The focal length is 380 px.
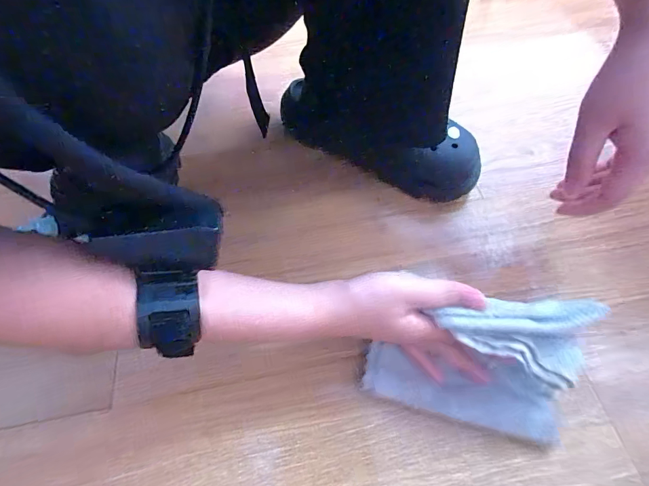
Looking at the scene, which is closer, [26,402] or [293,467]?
[293,467]

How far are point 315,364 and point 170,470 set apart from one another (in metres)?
0.14

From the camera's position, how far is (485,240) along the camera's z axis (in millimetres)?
410

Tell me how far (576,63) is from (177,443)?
0.90 meters

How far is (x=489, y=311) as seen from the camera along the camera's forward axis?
0.26m

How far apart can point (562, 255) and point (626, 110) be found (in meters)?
0.17

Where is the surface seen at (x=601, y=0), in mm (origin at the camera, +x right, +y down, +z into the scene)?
(500, -437, 691)

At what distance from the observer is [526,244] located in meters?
0.41

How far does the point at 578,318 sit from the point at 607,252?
0.628 ft

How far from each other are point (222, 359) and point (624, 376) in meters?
0.35

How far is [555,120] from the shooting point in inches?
20.42

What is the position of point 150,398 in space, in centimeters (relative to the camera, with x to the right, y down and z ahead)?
(-14.8, 13.3, 32.6)

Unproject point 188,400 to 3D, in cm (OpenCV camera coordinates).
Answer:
(-11.4, 13.3, 32.1)

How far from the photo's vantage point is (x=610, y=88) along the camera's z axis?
0.886 ft

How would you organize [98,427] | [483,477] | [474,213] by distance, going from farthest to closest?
[474,213] > [98,427] > [483,477]

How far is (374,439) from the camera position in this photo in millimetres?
306

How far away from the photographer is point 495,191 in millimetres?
450

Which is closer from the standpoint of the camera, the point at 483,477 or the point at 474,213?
the point at 483,477

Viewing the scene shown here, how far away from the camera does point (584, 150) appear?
0.941 feet

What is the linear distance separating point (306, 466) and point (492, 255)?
26.9cm

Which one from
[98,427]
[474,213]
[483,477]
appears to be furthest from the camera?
[474,213]

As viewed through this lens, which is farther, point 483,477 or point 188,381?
point 188,381

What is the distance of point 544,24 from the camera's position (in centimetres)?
79.8
